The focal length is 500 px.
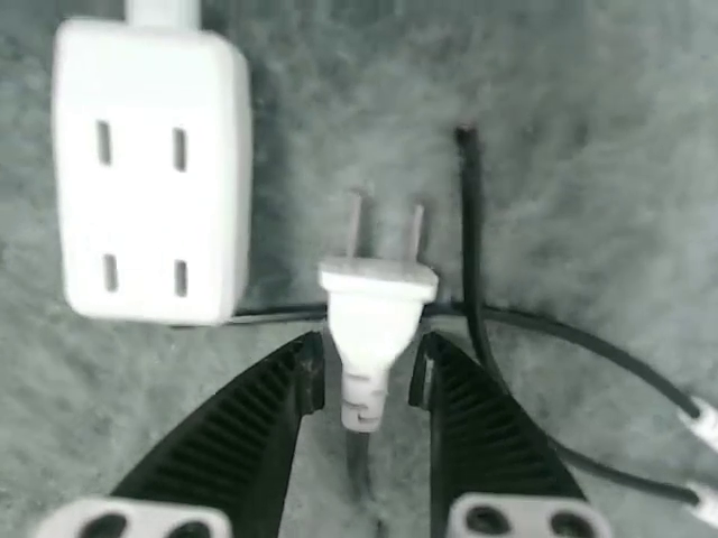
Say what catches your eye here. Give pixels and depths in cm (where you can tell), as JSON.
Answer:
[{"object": "white two-prong plug", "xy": [375, 303], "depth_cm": 10.7}, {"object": "white outlet block", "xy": [152, 175], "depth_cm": 8.4}, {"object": "loose black cord", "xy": [537, 324]}]

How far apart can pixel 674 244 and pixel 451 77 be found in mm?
67

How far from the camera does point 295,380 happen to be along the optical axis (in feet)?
0.35

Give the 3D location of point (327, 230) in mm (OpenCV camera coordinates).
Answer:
(-10, -9, 114)

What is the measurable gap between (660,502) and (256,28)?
0.18 meters

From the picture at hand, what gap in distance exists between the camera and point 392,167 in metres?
0.11

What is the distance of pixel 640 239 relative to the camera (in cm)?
11.8

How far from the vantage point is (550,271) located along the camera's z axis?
0.12 metres

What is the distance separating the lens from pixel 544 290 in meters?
0.12

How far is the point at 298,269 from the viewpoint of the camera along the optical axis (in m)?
0.12

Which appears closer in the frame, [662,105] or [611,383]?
[662,105]

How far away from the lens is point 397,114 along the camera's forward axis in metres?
0.10

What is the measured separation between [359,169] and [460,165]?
0.02 m

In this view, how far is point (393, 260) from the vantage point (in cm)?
11.6

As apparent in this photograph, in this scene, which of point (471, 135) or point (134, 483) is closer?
point (134, 483)

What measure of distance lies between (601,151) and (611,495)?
0.360ft

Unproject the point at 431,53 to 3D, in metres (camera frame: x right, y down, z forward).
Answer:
(0.012, -0.042, 0.098)
